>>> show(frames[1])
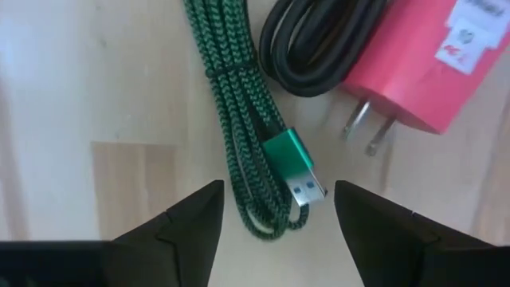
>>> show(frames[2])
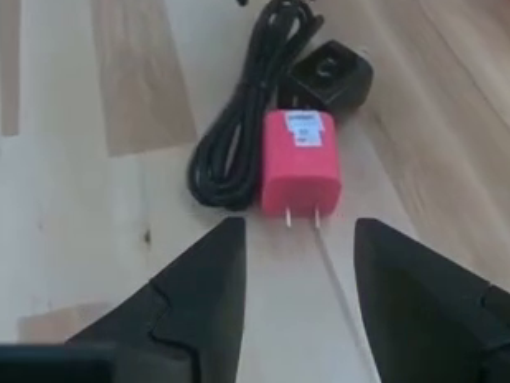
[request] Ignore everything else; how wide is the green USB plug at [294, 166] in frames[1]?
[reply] 1.4 centimeters
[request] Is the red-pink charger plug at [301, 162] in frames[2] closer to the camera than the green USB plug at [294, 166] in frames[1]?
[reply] no
